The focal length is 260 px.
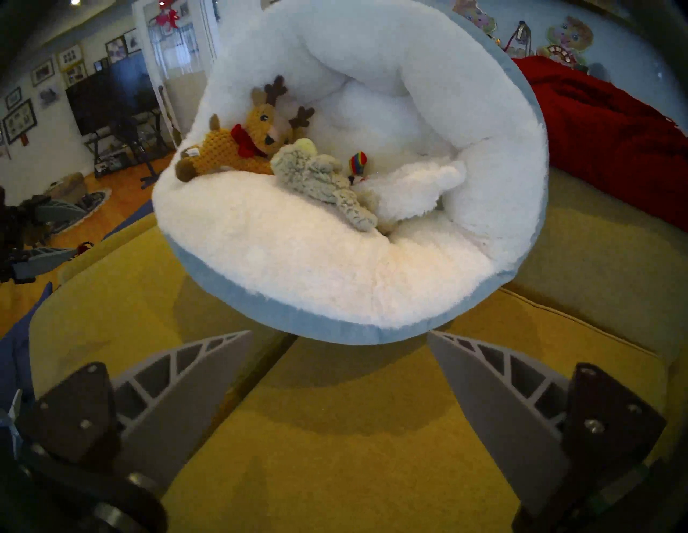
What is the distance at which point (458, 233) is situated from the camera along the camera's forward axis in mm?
279

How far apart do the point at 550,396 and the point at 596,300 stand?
430mm

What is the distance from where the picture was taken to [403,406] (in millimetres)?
282

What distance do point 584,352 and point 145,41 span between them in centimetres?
408.0

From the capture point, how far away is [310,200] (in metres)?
0.291

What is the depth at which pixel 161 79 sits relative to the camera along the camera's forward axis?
8.395 feet

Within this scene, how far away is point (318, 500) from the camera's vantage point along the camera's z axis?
8.81 inches

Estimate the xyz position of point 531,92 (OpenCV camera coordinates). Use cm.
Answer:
(18.4, -16.5, 20.9)

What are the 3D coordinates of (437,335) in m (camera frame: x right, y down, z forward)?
(0.040, 0.029, 0.105)

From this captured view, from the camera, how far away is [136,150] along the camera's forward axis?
3.289 metres

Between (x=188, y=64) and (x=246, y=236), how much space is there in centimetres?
360.6

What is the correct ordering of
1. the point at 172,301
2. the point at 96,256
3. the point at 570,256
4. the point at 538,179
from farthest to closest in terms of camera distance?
the point at 96,256, the point at 172,301, the point at 570,256, the point at 538,179

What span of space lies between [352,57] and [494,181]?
218 millimetres

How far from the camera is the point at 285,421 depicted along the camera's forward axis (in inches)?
11.31

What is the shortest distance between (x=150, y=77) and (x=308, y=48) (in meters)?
3.602

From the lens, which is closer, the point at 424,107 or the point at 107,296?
the point at 424,107

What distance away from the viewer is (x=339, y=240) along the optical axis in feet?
0.829

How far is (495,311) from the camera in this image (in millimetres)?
357

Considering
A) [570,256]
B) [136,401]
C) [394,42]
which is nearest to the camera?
[136,401]

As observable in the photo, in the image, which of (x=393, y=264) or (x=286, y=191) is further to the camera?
(x=286, y=191)

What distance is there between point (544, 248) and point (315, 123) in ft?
1.390

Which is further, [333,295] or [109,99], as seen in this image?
[109,99]

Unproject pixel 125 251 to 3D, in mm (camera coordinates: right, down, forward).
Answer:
(-522, -31, 578)
